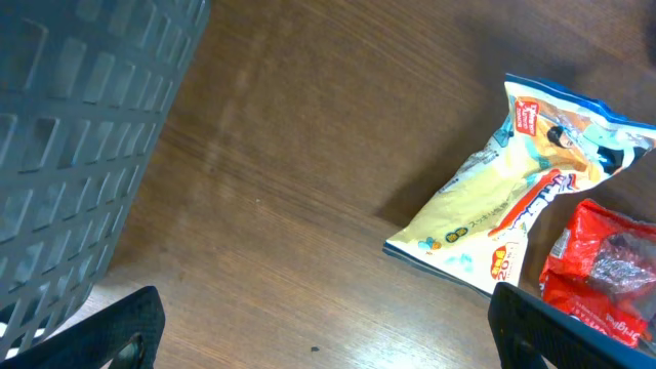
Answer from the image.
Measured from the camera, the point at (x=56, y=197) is 17.5 cm away.
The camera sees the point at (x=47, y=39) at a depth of 12.8 cm.
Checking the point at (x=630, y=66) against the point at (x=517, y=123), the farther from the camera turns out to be the point at (x=630, y=66).
